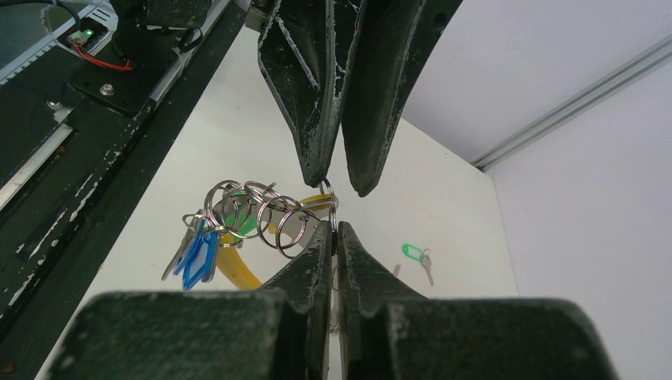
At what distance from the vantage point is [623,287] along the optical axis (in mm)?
555

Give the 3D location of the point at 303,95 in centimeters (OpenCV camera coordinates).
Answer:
(-1.5, -4.1, 14.9)

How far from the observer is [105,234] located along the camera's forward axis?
335 millimetres

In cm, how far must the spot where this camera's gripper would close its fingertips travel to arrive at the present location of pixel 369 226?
40.3

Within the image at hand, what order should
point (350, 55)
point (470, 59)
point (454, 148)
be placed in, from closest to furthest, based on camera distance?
1. point (350, 55)
2. point (470, 59)
3. point (454, 148)

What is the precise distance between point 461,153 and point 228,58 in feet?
2.142

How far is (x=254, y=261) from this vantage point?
405 millimetres

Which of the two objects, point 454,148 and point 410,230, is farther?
point 454,148

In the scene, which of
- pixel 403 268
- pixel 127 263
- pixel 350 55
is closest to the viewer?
pixel 350 55

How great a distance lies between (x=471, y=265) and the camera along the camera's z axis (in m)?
0.657

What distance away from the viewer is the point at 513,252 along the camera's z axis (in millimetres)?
754

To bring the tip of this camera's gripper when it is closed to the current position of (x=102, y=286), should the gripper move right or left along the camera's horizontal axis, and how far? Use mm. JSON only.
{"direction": "left", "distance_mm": 213}

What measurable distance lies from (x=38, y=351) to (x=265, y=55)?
29.8 cm

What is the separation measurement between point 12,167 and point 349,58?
13.74 inches

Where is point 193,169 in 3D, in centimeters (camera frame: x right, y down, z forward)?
(-17.8, -2.5, 41.7)

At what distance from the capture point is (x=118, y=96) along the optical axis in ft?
1.298

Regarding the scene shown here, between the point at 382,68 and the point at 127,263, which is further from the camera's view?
the point at 127,263

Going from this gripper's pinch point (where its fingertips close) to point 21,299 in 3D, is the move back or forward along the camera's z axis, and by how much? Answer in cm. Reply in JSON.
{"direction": "forward", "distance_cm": 12.4}

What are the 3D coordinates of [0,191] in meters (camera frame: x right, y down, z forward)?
(-0.296, 0.001, 0.295)

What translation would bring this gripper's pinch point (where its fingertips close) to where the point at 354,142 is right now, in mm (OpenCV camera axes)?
(9, -39, 4)

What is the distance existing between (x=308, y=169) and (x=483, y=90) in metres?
0.757

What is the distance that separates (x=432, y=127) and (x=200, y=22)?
624 mm

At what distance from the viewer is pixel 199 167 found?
0.423 metres

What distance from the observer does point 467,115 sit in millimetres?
832

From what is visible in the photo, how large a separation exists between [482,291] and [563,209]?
0.834ft

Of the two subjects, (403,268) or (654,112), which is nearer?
(403,268)

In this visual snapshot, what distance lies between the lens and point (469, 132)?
34.33 inches
